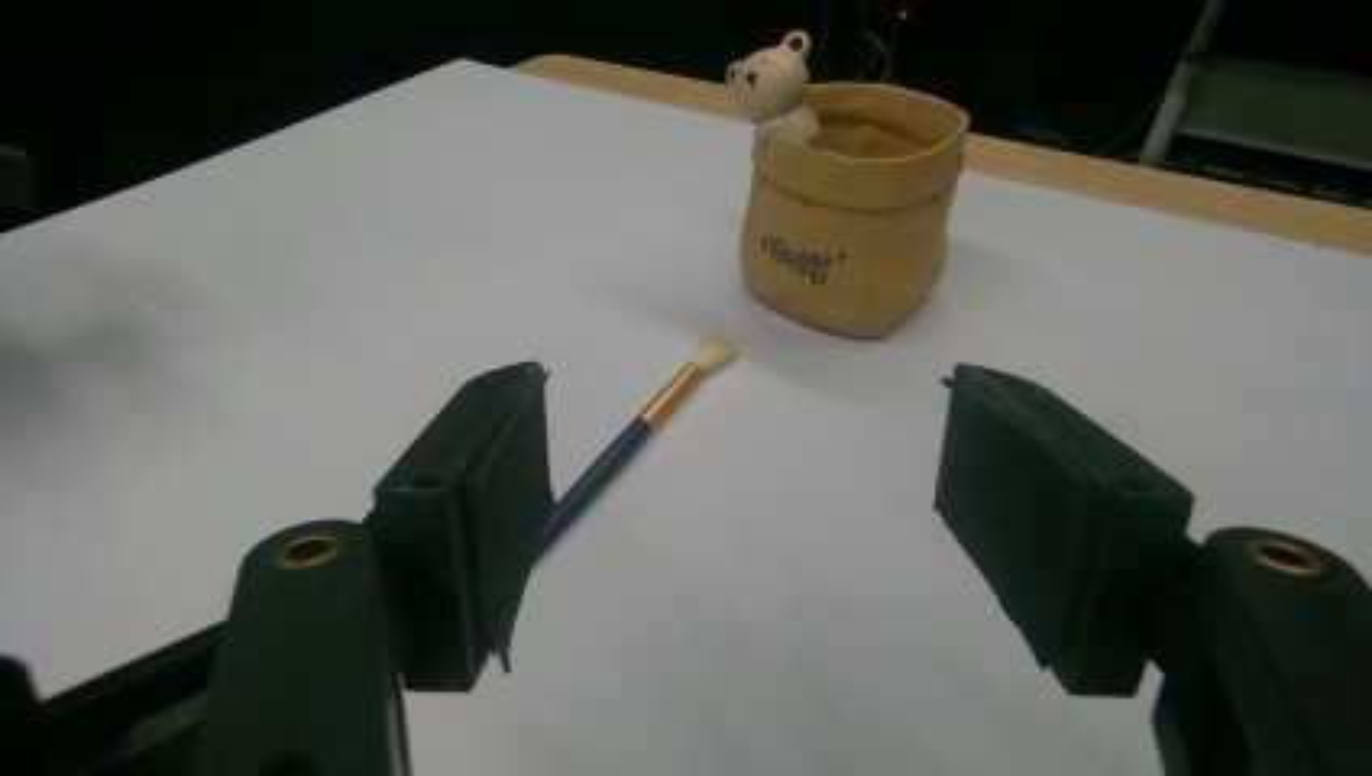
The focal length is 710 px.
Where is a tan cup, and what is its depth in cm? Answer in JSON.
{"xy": [849, 198], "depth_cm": 24.5}
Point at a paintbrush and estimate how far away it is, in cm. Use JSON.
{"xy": [713, 354], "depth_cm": 27.8}
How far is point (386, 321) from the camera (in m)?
0.32
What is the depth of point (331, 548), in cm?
6.7
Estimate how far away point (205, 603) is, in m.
0.22
